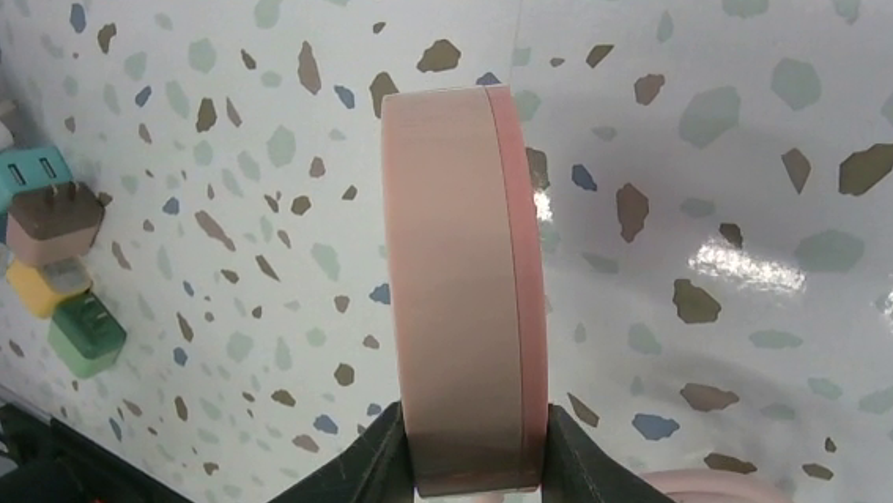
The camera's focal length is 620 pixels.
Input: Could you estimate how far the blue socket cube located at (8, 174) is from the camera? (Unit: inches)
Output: About 13.9in from the camera.
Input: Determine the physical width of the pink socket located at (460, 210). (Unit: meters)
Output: My estimate is 0.027m.
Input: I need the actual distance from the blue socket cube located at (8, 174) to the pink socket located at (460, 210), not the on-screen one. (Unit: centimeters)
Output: About 36.9cm, straight-line.
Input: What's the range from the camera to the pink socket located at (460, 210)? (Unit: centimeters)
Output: I'd estimate 11.2cm.
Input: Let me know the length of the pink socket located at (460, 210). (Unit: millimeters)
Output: around 83mm
